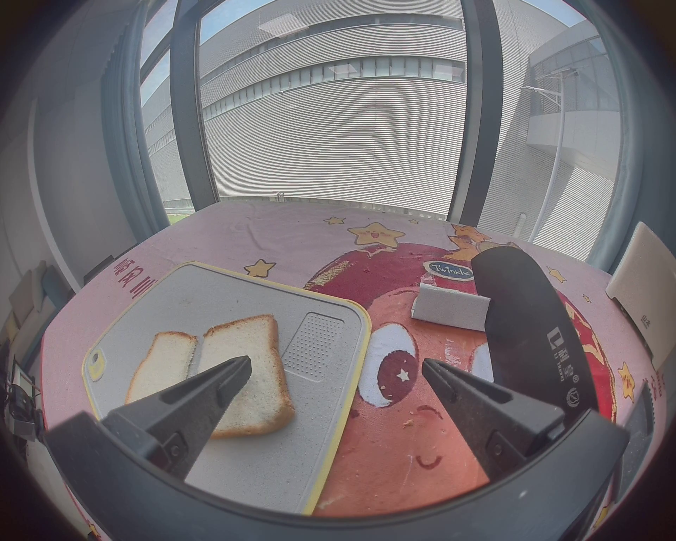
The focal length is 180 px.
Query: Let me know the depth of the spot at pixel 245,268.
Result: 20.0 cm.
Query: Let me know the depth of the spot at pixel 190,311.
Result: 14.0 cm.
Query: Let me know the depth of the spot at pixel 415,399.
Result: 9.1 cm.
